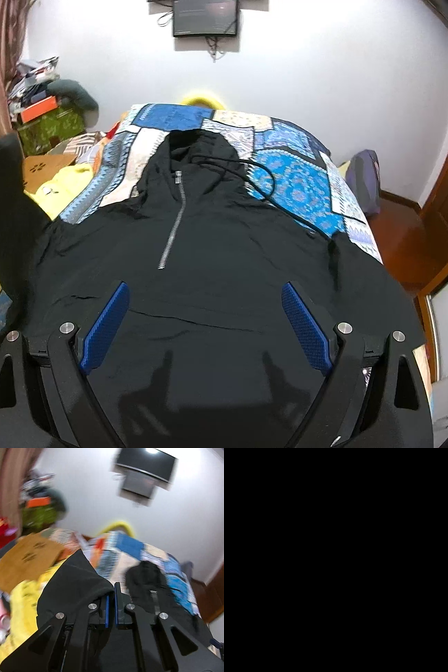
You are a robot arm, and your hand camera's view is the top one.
distance from camera to the brown board seen at <45, 165>:
61.6 cm
distance from camera to the surface at <308, 102>:
114.3 cm
distance from camera to the black hoodie seen at <210, 248>:
29.1 cm
distance from camera to the bed seen at <299, 186>:
48.6 cm
distance from camera to the surface at <370, 188>:
115.9 cm
distance from camera to the surface at <364, 156>:
118.2 cm
